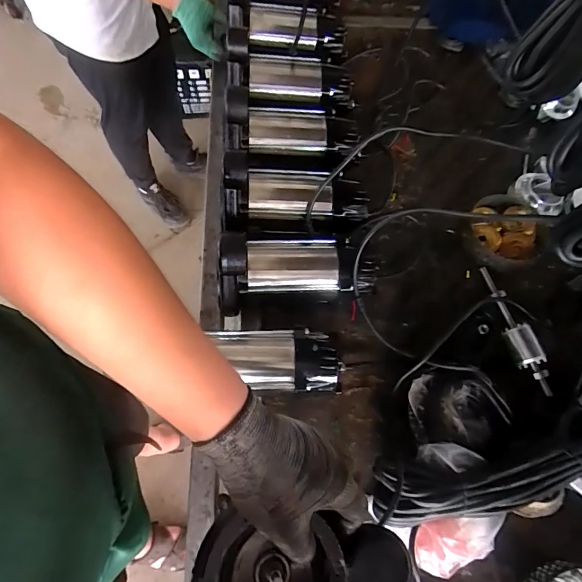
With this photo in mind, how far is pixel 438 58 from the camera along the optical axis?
85.2cm

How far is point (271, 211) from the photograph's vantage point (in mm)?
628

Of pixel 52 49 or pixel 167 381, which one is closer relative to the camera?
pixel 167 381

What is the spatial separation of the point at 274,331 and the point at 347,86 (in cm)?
49.3

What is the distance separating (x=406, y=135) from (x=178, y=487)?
45.87 inches

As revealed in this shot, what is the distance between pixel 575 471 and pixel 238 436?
0.466m

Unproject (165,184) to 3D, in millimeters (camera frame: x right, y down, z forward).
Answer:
(-506, -429, 1584)

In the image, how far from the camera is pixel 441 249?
0.697 m

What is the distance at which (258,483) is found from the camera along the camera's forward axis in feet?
0.890

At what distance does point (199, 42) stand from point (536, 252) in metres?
0.736

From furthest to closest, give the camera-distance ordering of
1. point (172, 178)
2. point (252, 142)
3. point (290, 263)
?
point (172, 178), point (252, 142), point (290, 263)

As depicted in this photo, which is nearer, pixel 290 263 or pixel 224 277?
pixel 224 277

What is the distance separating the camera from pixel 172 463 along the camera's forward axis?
1229 mm

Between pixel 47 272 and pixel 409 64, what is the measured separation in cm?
81.5

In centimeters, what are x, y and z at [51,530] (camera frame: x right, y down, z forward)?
(-15.3, 15.3, 25.1)

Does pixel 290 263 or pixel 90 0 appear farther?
pixel 90 0

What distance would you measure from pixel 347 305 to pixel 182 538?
3.124 ft

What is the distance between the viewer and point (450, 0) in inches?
35.92

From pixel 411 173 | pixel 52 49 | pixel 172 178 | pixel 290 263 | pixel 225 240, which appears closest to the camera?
pixel 225 240

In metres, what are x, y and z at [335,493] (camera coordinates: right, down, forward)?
(0.034, 0.154, 0.299)

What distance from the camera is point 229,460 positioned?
0.890ft

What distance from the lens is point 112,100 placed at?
1.111m

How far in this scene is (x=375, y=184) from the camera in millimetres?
696
